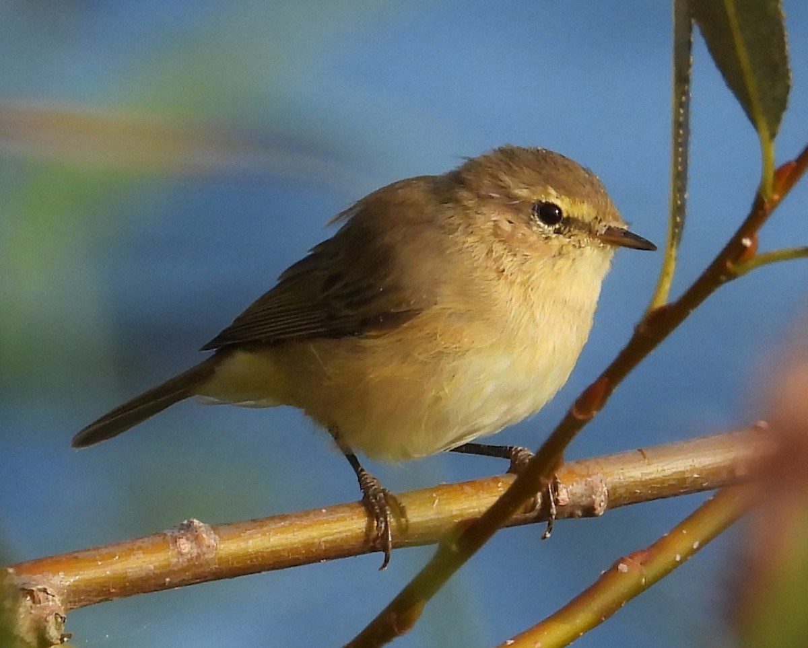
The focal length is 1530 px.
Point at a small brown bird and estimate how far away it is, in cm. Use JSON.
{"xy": [420, 315], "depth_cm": 26.5}
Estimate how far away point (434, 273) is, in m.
0.273
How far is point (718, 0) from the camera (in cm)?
16.4
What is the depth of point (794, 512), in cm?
13.7
